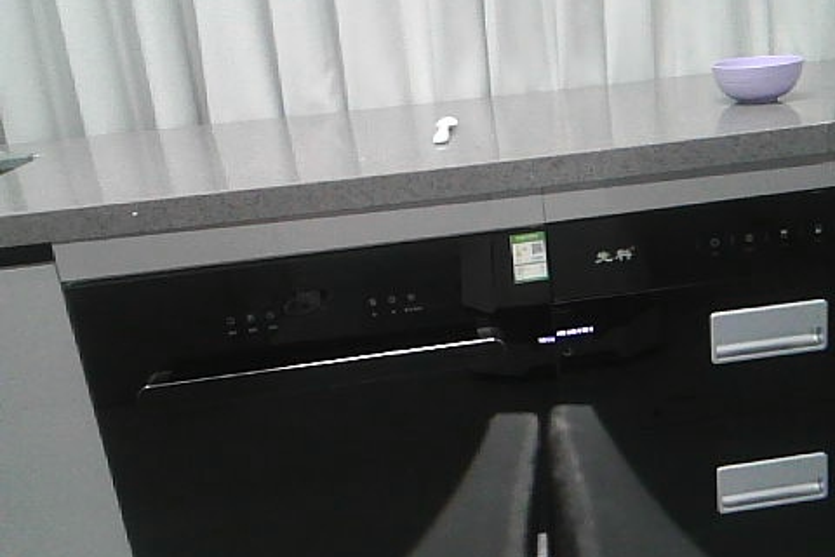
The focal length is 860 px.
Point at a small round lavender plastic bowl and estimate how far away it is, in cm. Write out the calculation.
Pixel: (755, 79)
Endpoints: (718, 81), (798, 77)
Size in pixels = sqrt((798 - 718)^2 + (81 - 77)^2) = 80 px
Physical size ≈ 11.2 cm
Depth = focal length * physical size / size in pixels = 860 * 11.2 / 80 = 120.4 cm
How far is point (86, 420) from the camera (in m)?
1.07
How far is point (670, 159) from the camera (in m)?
1.07
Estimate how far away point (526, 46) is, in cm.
164.9
